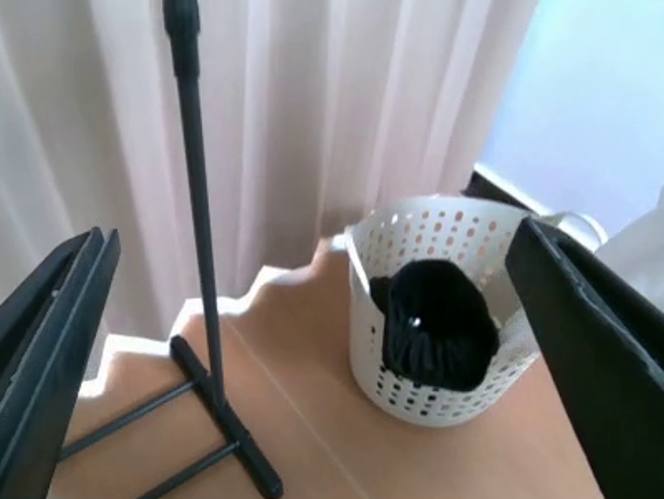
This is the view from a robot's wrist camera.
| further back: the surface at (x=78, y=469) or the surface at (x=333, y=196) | The surface at (x=333, y=196) |
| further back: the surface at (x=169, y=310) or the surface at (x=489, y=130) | The surface at (x=489, y=130) |
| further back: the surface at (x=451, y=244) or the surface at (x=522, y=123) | The surface at (x=522, y=123) |
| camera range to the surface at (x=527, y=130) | 144 centimeters |
